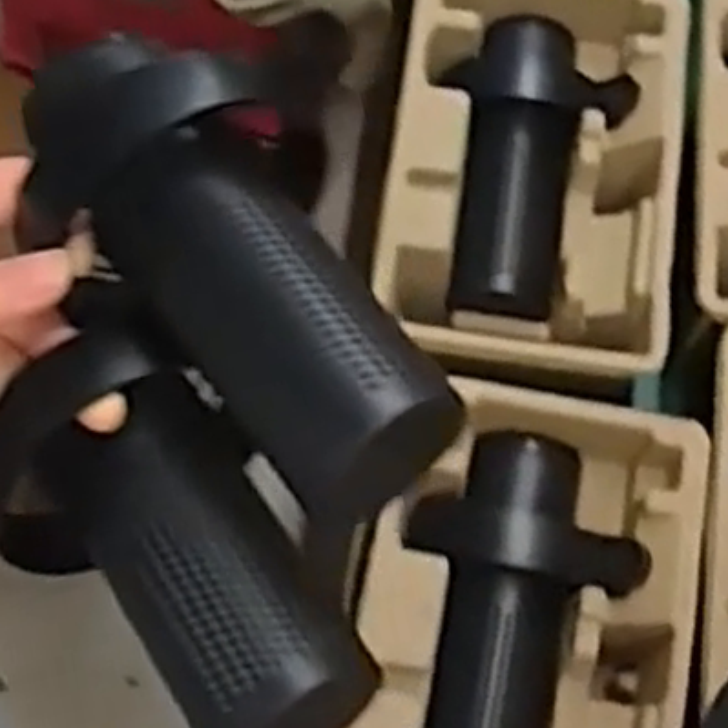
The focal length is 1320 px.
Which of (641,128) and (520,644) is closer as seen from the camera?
(520,644)

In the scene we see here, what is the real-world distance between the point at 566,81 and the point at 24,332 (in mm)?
380

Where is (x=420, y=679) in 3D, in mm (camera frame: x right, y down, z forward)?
(25, 136, 579)

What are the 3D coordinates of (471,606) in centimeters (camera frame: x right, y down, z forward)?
(5.0, 11.2, 61.7)

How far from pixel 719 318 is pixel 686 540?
0.113 m

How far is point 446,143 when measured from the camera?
2.197ft

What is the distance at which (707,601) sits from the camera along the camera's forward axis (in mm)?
595

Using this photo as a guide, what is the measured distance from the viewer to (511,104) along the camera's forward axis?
0.692 m

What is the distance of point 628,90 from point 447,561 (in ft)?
0.878

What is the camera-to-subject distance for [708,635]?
1.939ft

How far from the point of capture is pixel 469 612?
617mm

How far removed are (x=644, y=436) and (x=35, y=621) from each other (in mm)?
936

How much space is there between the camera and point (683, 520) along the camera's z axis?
0.605 meters

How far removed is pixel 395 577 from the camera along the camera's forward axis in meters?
0.596

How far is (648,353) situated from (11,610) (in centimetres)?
94.9

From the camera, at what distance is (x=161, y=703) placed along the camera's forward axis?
4.559 feet

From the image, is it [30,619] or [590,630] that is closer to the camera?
[590,630]

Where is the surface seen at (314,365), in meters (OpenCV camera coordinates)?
(-0.013, 0.000, 0.366)

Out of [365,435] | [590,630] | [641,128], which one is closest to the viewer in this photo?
[365,435]

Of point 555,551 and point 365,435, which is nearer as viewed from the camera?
point 365,435

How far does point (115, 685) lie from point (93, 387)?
1.064 metres

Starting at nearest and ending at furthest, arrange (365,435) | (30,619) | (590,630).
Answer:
(365,435) → (590,630) → (30,619)

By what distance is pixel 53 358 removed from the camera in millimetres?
412
